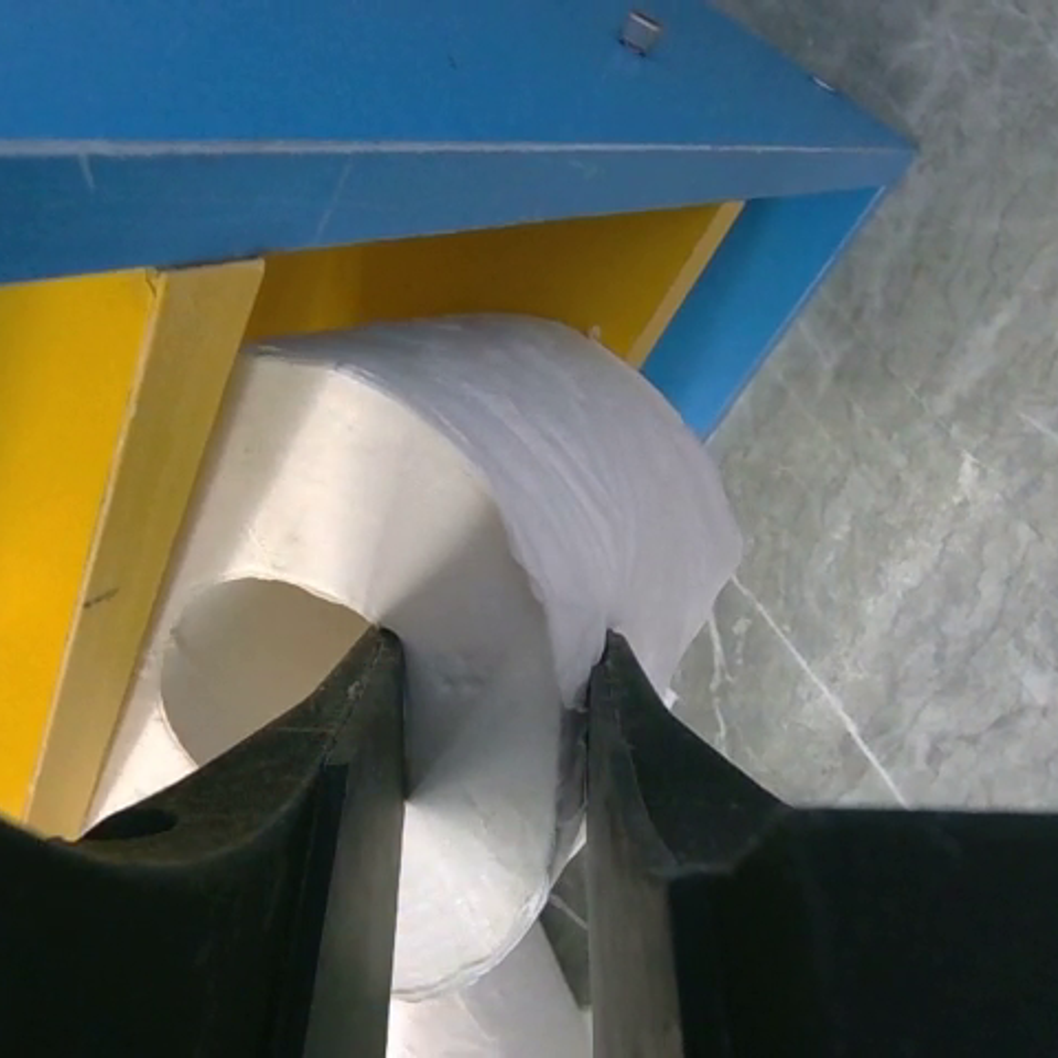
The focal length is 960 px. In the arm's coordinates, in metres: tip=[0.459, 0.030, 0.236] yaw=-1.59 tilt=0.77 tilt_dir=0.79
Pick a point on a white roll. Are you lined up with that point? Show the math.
White roll: pixel (461, 494)
Going straight down, the gripper lands at: (906, 383)
Offset right in the image ~ 0.004 m
Offset up in the image ~ 0.030 m (measured in the arm's xy plane; from this camera angle, the point appears below the landing spot)
Image right, in the arm's axes = (cos(yaw), sin(yaw)) = (cos(-1.59), sin(-1.59)) = (-0.019, -1.000)
Image up, in the arm's axes = (-sin(yaw), cos(yaw)) = (1.000, -0.019)
Move = offset right * image right + offset up * image up = 0.004 * (-0.019, -1.000) + 0.030 * (1.000, -0.019) = (0.030, -0.005) m
Goal = tip + move = (0.459, 0.030) + (0.030, -0.005) = (0.489, 0.025) m
Distance to move = sqrt(0.030**2 + (-0.005)**2) = 0.030 m
Lined up (within 0.02 m)? 0.030 >= 0.02, so no
